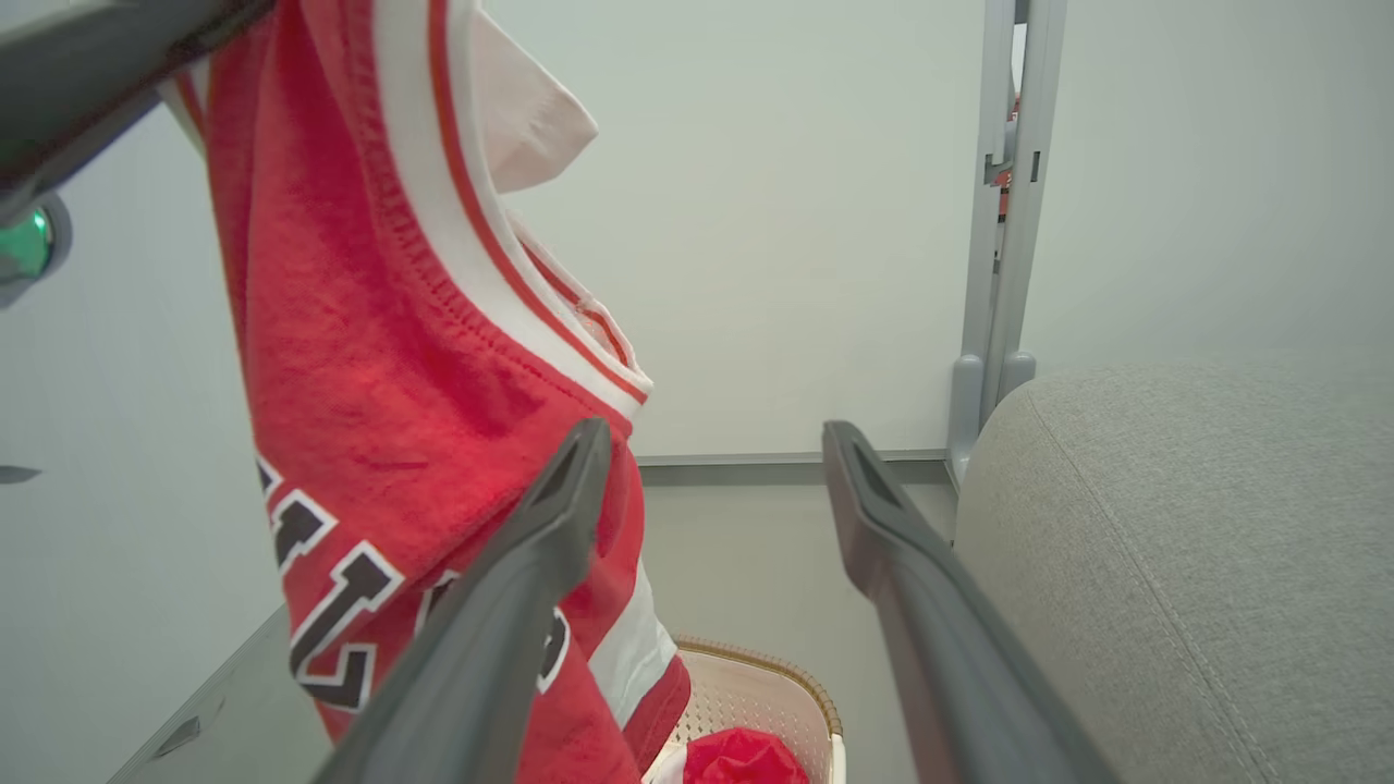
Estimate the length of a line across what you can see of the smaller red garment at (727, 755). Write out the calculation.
True size ≈ 9.5 cm
Edges: (686, 755), (793, 755)
Size in the image = 793 − 686 = 107 px
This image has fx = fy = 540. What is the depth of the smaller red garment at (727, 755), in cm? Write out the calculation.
Depth = focal length × true size / size in the image = 540 × 9.5 / 107 = 47.9 cm
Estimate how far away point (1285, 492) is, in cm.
28.4
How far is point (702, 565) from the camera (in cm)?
78.0
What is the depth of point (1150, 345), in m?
0.688
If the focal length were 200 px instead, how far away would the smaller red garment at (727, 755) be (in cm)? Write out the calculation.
Depth = focal length × true size / size in the image = 200 × 9.5 / 107 = 17.8 cm
